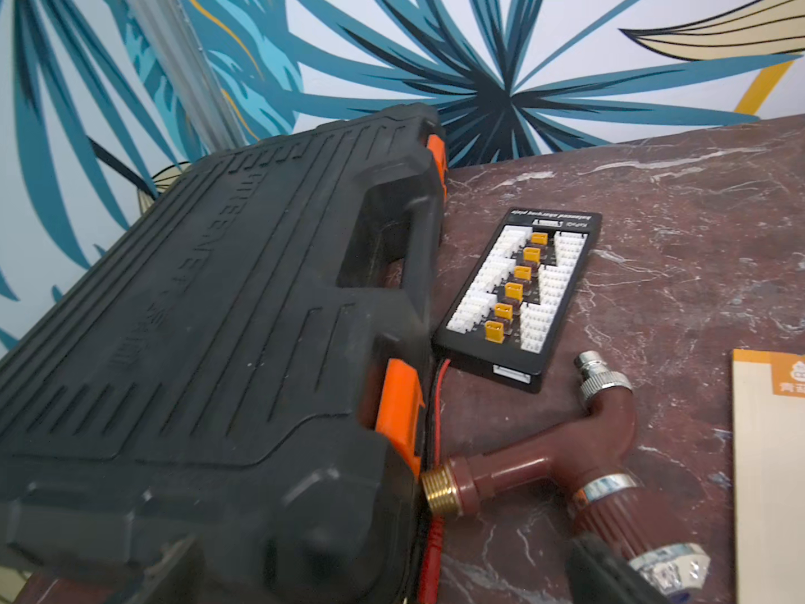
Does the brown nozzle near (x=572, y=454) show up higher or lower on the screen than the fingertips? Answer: higher
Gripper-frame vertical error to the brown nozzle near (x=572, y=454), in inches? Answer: down 1 in
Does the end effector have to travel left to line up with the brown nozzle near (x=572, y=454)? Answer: no
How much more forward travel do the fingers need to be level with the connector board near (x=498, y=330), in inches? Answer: roughly 5 in
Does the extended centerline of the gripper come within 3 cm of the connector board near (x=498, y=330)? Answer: no
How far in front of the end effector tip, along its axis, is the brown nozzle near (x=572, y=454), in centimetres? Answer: roughly 6 cm
